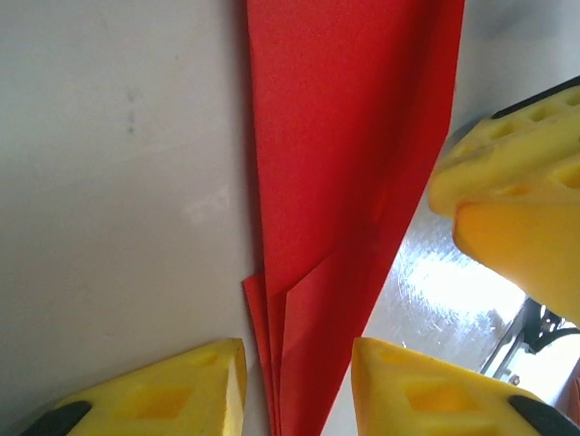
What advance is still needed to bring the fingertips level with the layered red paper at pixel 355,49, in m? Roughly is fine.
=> Approx. 0.03 m.
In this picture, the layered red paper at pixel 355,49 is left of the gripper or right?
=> Right.
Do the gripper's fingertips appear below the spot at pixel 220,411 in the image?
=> No.
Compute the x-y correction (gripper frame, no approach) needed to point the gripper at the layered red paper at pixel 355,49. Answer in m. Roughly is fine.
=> Right: 0.01 m; up: 0.07 m.
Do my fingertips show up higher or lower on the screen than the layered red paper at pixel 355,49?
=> Lower.
